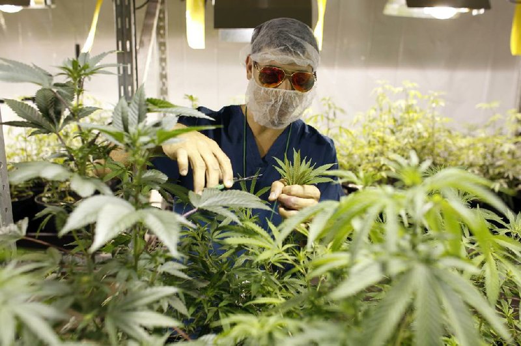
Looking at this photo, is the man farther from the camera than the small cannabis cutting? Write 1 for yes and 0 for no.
1
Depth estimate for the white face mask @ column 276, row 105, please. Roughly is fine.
132 centimetres
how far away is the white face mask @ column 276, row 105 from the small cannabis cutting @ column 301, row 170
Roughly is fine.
45 centimetres
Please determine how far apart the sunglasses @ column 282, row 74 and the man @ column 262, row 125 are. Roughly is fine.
21 centimetres
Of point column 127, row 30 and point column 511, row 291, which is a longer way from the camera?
point column 127, row 30
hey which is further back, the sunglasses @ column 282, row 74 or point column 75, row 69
the sunglasses @ column 282, row 74
